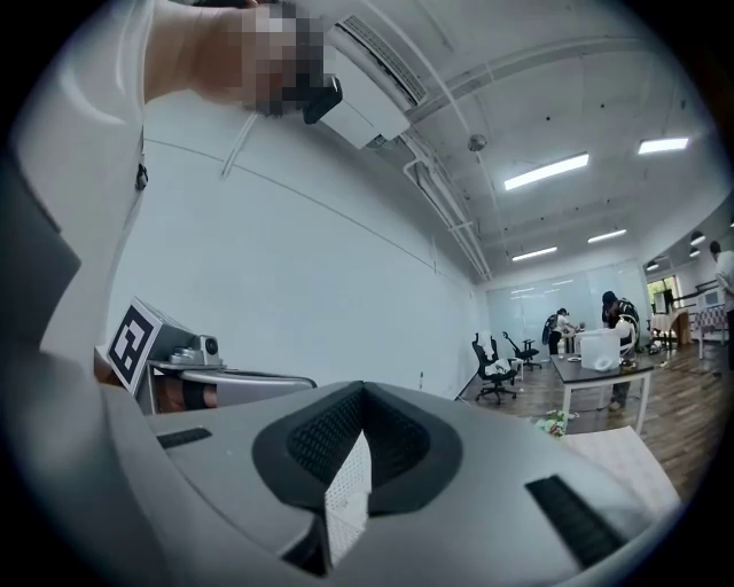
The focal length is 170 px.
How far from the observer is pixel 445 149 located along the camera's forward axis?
5.537 feet

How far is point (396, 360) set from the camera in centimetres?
129.5

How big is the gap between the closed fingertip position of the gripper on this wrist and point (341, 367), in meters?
0.92

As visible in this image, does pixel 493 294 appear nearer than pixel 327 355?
No

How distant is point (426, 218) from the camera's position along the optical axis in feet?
7.58

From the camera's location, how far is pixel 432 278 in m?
2.07

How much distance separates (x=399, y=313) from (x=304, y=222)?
3.256ft

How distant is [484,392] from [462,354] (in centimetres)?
68.8

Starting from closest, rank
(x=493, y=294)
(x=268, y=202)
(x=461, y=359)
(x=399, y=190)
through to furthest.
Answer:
(x=268, y=202) → (x=399, y=190) → (x=461, y=359) → (x=493, y=294)

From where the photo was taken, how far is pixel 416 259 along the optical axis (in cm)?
183.8

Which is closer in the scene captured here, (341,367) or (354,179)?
(341,367)

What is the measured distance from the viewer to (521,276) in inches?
131.95

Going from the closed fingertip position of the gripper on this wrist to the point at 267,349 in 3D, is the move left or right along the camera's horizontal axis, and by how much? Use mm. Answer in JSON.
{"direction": "left", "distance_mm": 422}

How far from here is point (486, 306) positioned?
396.9cm

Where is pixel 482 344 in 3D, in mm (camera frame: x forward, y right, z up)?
(2412, 1866, -877)

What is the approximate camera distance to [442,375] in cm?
186.7

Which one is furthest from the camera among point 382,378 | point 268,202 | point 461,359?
point 461,359

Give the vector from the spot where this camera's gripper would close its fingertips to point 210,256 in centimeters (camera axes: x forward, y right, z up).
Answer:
(46.0, -63.0, 19.1)

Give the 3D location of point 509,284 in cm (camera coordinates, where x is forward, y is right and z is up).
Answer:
(356.6, 355.1, 12.3)

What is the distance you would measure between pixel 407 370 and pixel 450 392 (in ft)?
3.95

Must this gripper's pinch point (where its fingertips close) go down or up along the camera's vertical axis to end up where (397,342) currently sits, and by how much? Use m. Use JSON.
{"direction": "down", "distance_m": 0.366}

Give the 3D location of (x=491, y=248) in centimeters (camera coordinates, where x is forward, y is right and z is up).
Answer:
(366.1, 308.2, 102.3)

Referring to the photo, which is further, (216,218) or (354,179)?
(354,179)

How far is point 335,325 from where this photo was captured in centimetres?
96.0

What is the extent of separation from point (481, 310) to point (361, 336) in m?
4.25

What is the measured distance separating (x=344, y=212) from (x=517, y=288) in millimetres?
4449

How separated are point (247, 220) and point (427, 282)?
1.77 metres
